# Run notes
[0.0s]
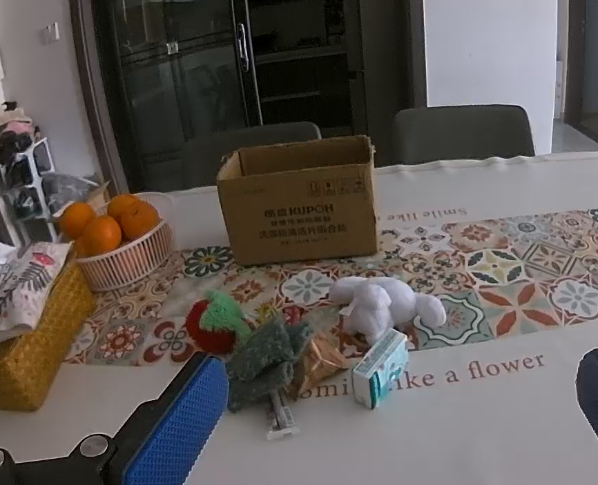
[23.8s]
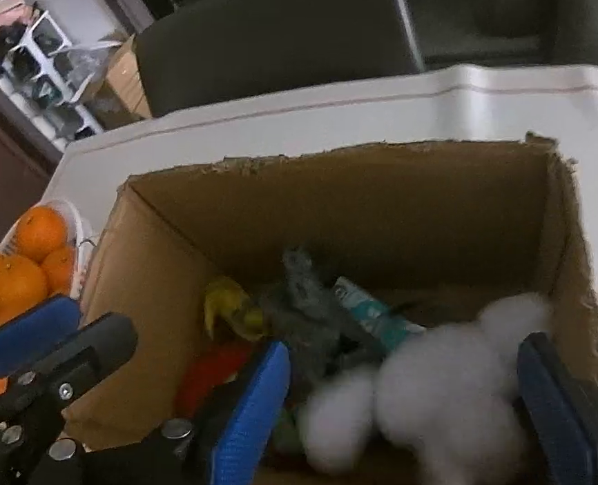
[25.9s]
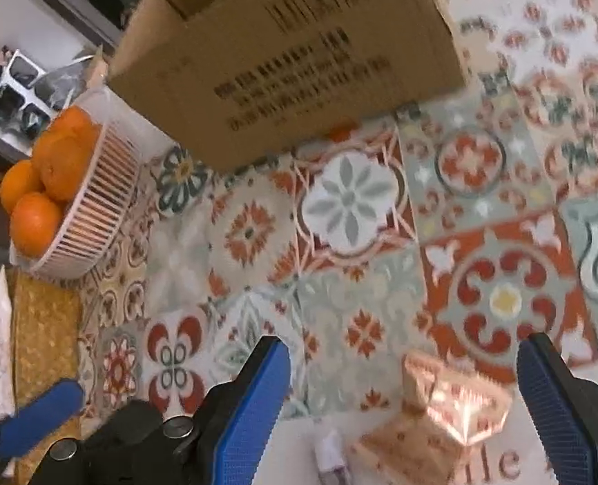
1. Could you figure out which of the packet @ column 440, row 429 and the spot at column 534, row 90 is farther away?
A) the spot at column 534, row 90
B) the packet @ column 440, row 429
A
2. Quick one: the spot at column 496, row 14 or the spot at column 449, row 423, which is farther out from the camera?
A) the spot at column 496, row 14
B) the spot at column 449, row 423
A
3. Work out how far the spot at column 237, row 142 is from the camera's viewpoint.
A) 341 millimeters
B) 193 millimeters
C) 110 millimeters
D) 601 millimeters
A
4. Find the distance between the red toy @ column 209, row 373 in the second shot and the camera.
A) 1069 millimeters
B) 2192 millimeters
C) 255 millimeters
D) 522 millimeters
C
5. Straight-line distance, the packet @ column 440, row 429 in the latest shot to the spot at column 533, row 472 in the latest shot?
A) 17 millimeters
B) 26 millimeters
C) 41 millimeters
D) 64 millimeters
D
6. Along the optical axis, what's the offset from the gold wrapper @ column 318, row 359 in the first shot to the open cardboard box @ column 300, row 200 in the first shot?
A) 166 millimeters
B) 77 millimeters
A
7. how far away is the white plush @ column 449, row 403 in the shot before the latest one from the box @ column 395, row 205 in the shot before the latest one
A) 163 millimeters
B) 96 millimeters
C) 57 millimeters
B
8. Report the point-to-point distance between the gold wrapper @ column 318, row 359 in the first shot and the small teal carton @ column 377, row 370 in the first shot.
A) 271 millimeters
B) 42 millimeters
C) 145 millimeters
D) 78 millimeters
D
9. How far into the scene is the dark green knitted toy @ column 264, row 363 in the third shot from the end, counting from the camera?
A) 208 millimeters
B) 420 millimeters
B
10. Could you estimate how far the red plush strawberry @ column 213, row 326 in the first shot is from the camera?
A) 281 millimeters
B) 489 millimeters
B
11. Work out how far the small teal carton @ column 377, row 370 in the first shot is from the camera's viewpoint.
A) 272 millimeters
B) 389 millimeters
B
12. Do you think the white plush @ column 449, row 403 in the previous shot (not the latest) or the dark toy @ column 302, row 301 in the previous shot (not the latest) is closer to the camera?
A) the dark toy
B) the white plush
B
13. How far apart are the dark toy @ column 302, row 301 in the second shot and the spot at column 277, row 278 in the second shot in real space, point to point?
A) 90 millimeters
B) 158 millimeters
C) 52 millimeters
A
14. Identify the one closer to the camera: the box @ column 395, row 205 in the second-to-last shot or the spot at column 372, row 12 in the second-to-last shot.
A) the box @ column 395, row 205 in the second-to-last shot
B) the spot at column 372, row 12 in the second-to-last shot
A
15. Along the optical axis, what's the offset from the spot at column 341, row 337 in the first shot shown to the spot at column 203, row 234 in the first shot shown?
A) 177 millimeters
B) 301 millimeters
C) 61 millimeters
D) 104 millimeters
B
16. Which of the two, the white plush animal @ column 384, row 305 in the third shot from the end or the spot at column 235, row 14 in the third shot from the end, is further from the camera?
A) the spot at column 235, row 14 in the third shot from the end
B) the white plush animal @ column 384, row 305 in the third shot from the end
A
